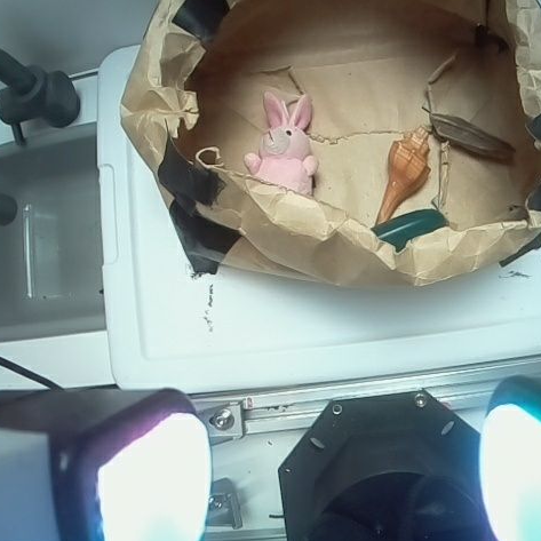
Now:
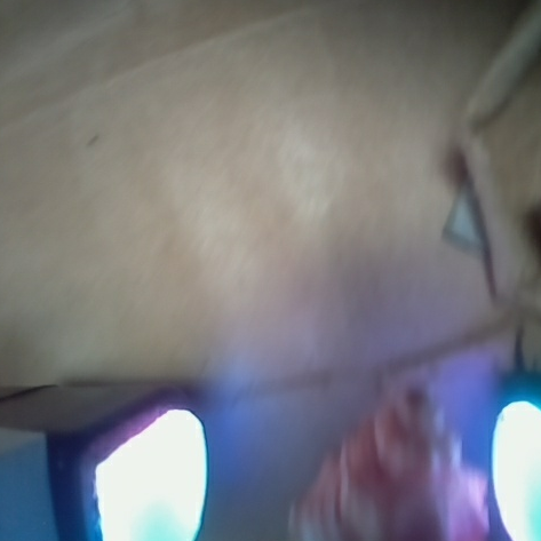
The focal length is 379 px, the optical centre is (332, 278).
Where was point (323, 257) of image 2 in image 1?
[395, 106]
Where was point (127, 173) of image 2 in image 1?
[357, 81]
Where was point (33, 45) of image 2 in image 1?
[339, 48]
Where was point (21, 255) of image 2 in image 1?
[328, 92]
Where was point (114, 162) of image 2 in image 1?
[354, 79]
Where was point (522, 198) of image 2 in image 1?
[438, 101]
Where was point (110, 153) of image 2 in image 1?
[354, 77]
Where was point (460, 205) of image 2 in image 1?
[426, 101]
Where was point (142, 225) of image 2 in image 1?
[358, 92]
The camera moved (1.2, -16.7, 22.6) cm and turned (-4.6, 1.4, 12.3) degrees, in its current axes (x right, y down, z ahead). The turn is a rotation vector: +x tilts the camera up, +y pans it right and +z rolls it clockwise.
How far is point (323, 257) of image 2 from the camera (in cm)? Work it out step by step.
Same point in image 1: (395, 106)
Lens distortion: small
With the camera's turn undone = (395, 106) rotated by (4.6, -1.4, -12.3) degrees = (345, 60)
Parallax in y = 60 − 257 = -197 px
Pixels from centre = 60 − 278 = -218 px
Depth = (focal length × move down − pixels from centre × move ahead) ÷ parallax = (379 × (-16.7) − (-218) × 22.6) ÷ (-197) = (-6329.3 − (-4926.8)) ÷ (-197) = -1402.5 ÷ (-197) = 7.1 cm
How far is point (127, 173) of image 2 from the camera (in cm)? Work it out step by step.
Same point in image 1: (357, 81)
Lens distortion: too large to triangulate
Depth by eye ≈ 6.5 cm
